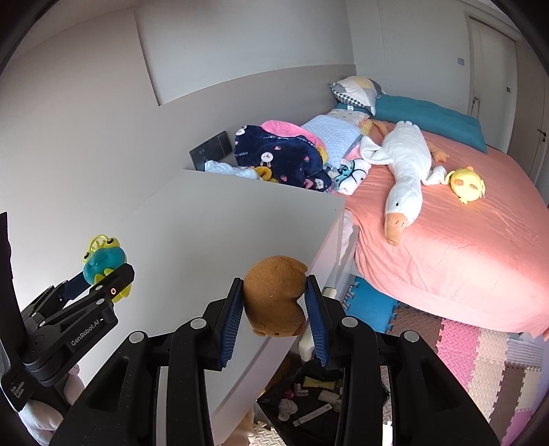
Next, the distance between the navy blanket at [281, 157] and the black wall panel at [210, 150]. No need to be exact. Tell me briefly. About 25cm, straight-line.
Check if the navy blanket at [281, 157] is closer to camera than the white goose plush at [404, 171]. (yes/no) yes
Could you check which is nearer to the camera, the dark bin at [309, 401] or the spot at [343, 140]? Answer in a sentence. It looks like the dark bin at [309, 401] is nearer.
